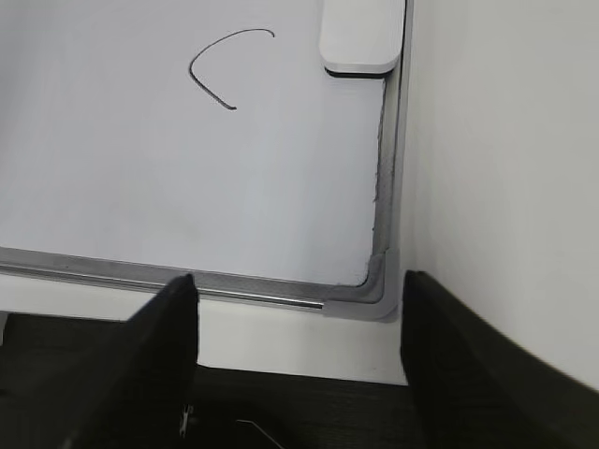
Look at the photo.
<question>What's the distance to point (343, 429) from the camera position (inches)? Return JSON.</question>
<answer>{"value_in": 37.1}</answer>
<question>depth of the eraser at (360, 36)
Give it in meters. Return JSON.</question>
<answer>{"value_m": 0.369}</answer>
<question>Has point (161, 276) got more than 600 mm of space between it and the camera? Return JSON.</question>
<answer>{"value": false}</answer>
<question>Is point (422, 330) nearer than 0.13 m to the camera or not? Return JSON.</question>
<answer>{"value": true}</answer>
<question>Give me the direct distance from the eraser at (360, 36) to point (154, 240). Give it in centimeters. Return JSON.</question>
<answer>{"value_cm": 22.6}</answer>
